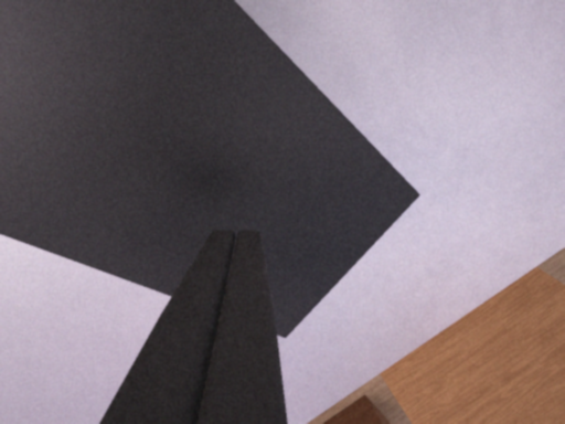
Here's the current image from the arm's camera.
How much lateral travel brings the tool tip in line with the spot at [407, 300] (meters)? right 0.137 meters
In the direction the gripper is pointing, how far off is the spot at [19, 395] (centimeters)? 3.8 centimeters
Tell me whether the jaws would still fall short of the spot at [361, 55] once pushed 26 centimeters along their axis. no
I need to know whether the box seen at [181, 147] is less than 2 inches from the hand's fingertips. yes
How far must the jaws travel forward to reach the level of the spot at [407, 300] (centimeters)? 14.3 centimeters
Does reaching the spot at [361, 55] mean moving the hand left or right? right
